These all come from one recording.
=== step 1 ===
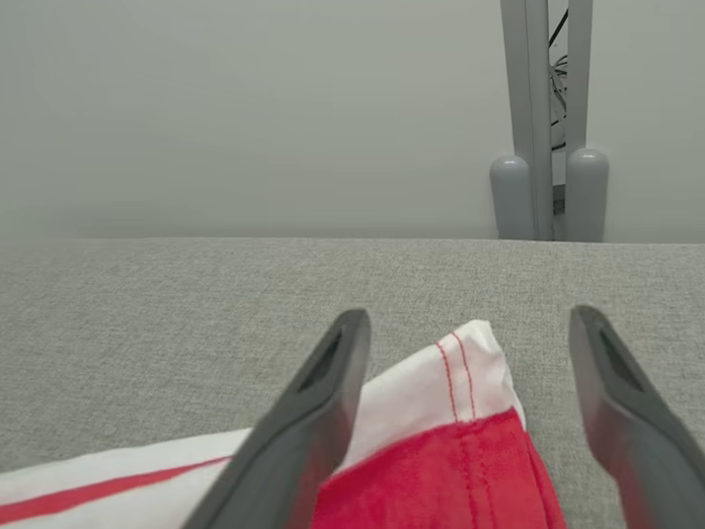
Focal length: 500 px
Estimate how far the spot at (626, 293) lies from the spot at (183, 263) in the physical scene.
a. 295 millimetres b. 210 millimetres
b. 210 millimetres

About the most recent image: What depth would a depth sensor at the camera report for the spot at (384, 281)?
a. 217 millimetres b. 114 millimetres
a. 217 millimetres

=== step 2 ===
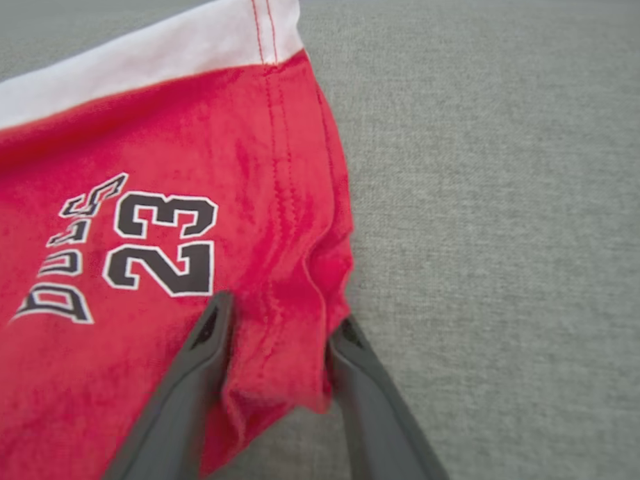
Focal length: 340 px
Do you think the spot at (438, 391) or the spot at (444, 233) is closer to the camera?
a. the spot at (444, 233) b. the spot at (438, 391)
b. the spot at (438, 391)

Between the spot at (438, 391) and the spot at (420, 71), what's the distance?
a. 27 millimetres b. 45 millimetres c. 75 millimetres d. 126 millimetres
d. 126 millimetres

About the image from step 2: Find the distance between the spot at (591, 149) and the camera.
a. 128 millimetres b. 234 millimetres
a. 128 millimetres

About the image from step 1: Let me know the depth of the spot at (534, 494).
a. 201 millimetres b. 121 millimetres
b. 121 millimetres

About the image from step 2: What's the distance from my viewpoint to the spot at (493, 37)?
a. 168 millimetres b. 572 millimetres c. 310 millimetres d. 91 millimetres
a. 168 millimetres

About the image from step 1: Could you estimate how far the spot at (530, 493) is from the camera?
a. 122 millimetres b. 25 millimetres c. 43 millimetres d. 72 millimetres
a. 122 millimetres

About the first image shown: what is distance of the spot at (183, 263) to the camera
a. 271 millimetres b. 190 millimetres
a. 271 millimetres

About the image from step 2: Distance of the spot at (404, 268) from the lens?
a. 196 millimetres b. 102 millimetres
b. 102 millimetres

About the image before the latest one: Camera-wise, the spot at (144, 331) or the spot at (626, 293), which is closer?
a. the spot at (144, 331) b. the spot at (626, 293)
b. the spot at (626, 293)

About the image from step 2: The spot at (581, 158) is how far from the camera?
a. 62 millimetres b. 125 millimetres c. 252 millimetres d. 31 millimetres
b. 125 millimetres

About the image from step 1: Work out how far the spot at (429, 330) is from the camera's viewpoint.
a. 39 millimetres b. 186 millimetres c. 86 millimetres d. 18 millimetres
b. 186 millimetres

